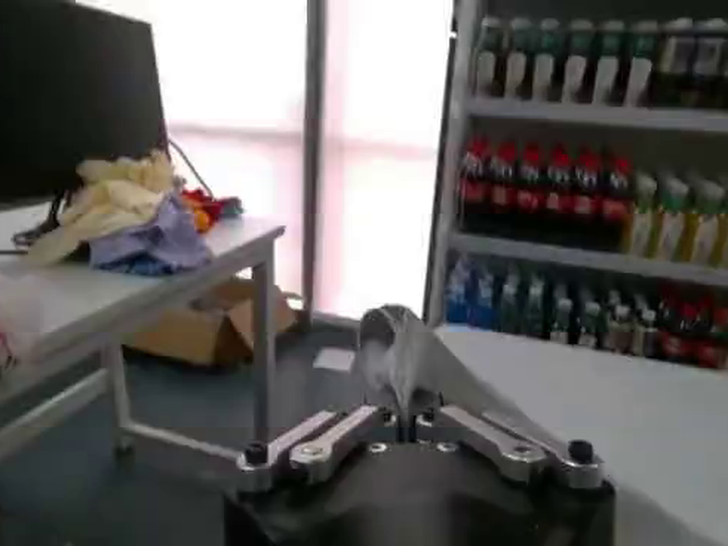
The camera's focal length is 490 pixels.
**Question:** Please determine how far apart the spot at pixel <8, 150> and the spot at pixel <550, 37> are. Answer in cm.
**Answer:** I'd say 118.1 cm.

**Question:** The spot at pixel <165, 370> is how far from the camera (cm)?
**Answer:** It's 191.9 cm away.

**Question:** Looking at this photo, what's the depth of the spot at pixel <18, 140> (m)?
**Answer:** Roughly 0.789 m from the viewpoint.

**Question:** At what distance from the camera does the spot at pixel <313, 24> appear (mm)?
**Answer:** About 1924 mm.

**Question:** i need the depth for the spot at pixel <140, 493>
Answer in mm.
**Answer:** Maybe 1344 mm.

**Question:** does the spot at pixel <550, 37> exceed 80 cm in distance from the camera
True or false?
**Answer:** True

